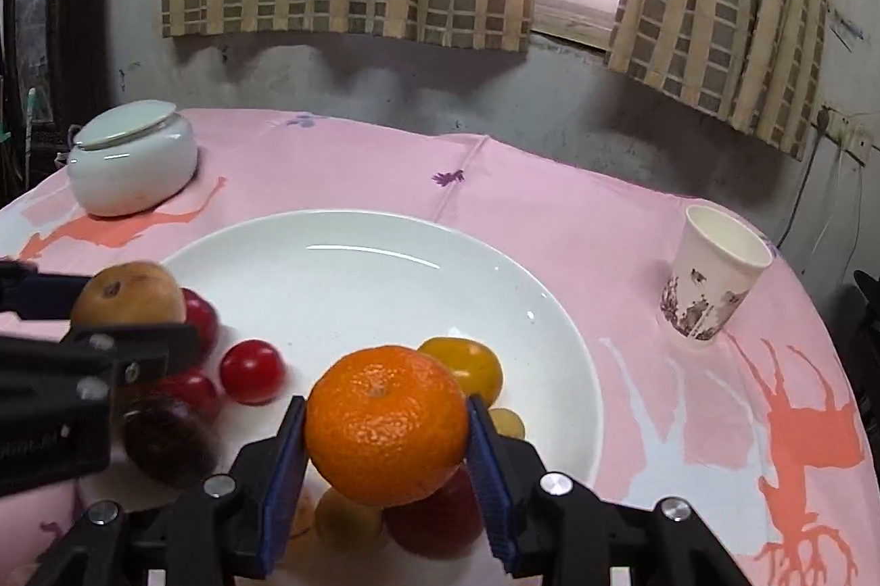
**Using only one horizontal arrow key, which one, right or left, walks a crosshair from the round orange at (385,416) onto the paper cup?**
Right

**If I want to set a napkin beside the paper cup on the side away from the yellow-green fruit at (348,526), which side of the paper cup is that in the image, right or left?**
Right

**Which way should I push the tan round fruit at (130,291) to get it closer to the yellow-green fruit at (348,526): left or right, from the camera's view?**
Right

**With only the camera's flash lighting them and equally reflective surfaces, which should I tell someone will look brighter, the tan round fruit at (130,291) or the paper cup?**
The tan round fruit

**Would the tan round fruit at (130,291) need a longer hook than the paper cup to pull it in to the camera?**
No

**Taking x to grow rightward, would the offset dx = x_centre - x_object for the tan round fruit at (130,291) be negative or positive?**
Positive

